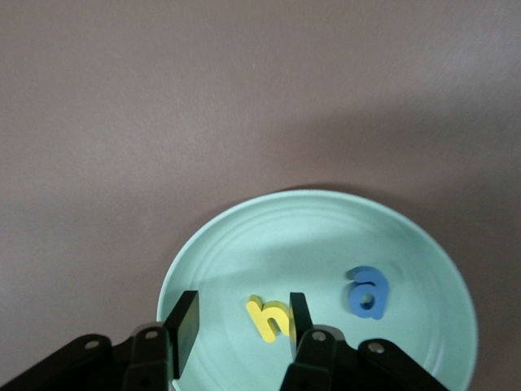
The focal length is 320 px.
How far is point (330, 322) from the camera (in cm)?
21.9
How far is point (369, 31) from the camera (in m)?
0.184
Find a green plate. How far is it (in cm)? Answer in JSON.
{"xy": [278, 244], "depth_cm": 21.3}
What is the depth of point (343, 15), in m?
0.184
